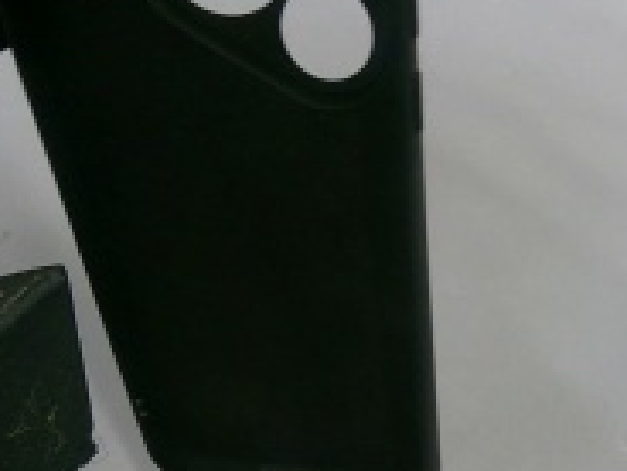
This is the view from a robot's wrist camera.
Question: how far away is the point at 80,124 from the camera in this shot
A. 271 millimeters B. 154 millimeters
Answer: B

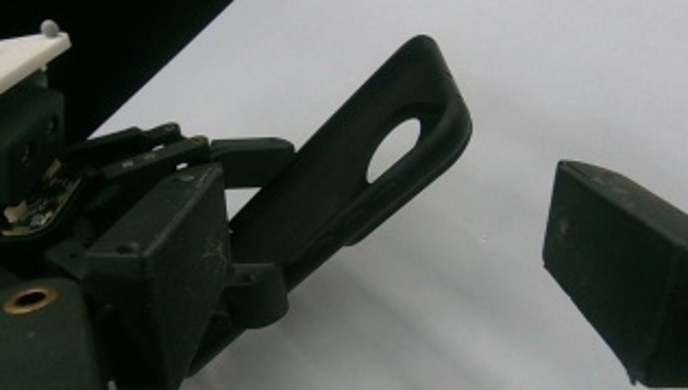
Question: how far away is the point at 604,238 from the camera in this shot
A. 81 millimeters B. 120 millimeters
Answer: A

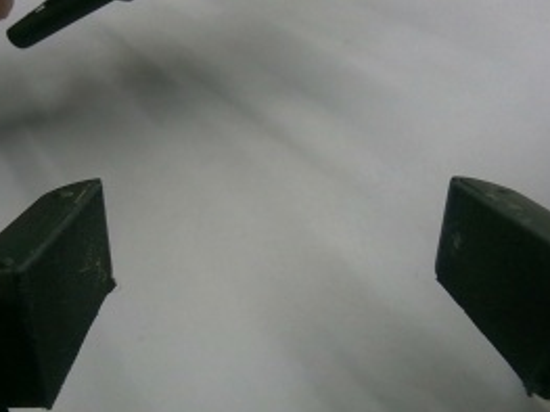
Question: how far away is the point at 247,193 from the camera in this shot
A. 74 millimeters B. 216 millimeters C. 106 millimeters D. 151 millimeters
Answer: B

